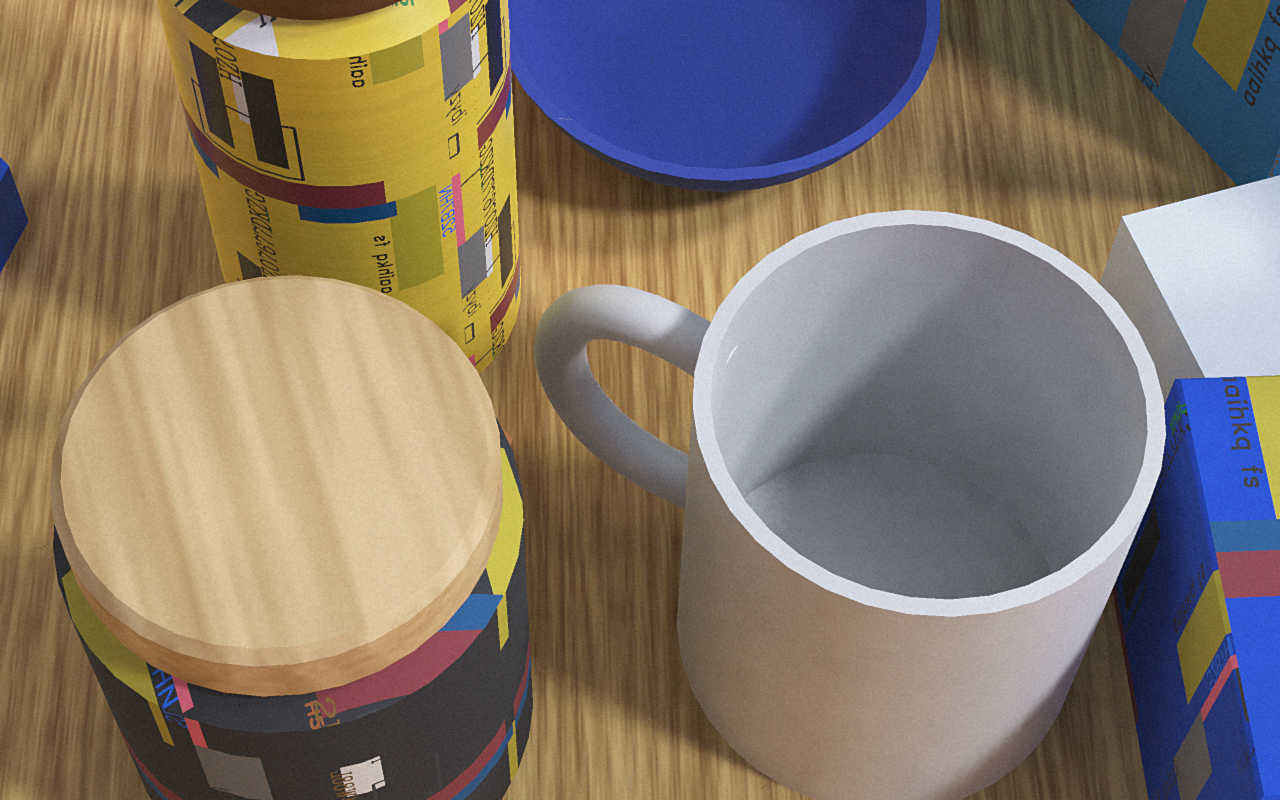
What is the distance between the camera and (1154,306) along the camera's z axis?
0.455 meters

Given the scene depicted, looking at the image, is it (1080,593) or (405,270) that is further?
(405,270)

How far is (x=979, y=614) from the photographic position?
0.373 meters

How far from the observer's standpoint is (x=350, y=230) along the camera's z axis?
42.6 centimetres

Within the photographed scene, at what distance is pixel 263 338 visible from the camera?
14.90 inches

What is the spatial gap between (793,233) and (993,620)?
6.21 inches

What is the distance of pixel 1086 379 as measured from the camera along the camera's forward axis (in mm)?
421

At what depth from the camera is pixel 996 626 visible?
1.242 feet

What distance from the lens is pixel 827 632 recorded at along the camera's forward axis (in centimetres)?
38.7

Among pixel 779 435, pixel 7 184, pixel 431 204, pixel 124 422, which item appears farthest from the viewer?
pixel 7 184

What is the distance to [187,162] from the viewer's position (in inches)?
20.54

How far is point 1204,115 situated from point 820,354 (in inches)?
5.16

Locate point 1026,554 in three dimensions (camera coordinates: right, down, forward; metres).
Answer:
(0.077, 0.031, 0.470)

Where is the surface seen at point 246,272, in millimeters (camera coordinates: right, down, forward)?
(-76, -25, 452)

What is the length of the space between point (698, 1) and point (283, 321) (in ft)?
0.638

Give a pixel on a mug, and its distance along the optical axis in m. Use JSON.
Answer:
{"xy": [890, 476], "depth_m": 0.479}

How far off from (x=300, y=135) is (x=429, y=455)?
0.226 ft

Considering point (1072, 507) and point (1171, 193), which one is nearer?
point (1072, 507)
